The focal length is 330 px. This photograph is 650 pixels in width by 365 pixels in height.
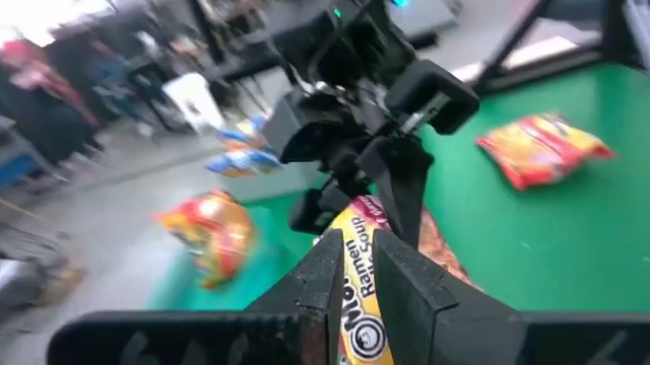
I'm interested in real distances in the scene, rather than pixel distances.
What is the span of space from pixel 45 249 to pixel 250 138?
3.318m

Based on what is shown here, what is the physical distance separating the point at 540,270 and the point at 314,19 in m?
0.304

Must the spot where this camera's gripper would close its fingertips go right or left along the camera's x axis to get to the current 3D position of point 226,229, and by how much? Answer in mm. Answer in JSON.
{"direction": "left", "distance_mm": 141}

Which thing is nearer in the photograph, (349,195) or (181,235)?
(349,195)

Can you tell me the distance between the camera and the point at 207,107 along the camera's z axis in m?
3.694

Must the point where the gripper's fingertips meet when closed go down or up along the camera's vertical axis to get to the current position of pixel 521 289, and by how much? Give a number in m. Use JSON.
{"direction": "down", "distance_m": 0.078}

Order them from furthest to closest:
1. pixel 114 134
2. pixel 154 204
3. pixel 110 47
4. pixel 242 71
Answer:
1. pixel 114 134
2. pixel 110 47
3. pixel 154 204
4. pixel 242 71

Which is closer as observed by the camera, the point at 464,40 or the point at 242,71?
the point at 242,71

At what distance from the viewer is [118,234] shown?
8.813ft

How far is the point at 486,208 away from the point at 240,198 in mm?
411

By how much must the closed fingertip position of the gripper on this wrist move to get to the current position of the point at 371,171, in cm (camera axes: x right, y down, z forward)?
(2.1, -2.9, 12.4)

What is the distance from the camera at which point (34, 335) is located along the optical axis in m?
2.002

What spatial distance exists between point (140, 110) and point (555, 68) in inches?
189.52

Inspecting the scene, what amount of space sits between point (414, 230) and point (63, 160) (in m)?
5.498

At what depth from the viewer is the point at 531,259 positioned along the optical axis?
324mm

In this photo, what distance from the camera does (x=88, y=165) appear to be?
15.375 feet

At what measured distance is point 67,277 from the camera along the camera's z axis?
2.388 m

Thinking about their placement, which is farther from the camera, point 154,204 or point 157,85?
point 157,85

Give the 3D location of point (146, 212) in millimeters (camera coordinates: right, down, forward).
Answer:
(-1567, 232, 2832)

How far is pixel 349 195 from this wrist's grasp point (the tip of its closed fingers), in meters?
0.152

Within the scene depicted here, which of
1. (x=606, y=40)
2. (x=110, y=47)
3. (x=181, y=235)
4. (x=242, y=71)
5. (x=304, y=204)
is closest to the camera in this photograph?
(x=304, y=204)

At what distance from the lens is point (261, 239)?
0.414 metres

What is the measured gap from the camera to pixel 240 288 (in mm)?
395

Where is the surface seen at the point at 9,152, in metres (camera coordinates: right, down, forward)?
(-3.887, -0.404, 3.982)

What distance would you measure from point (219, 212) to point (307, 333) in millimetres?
402

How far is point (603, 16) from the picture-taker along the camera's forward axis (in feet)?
1.709

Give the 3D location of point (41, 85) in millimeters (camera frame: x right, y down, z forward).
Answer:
(-3562, -1244, 4045)
